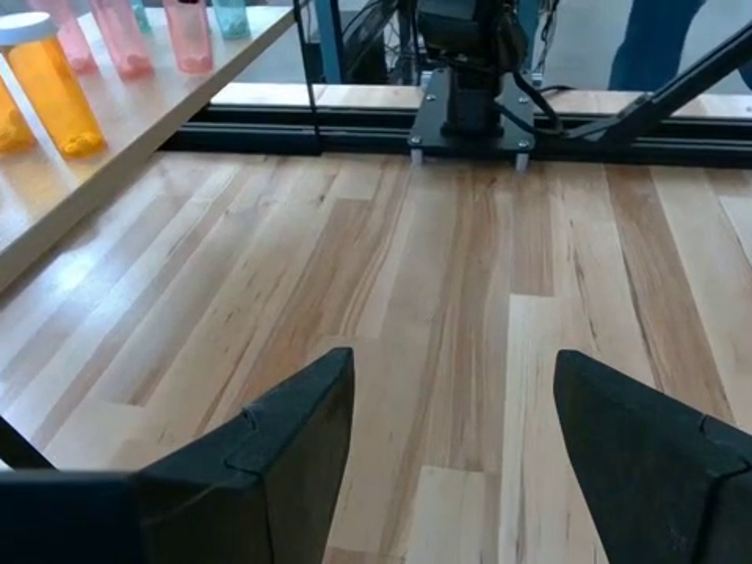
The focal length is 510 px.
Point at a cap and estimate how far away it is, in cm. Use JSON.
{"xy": [19, 28], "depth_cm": 21.9}
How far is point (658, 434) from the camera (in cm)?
7.0
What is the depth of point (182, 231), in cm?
46.9
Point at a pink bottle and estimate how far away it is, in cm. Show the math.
Position in the image: (187, 55)
Opposite edges: (170, 38), (209, 32)
Apparent size = √((209 - 170)² + (38 - 32)²) = 39 px
True size ≈ 2.7 cm
Depth = focal length · true size / apparent size = 510 · 2.7 / 39 = 35.3 cm
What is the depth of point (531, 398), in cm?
31.9
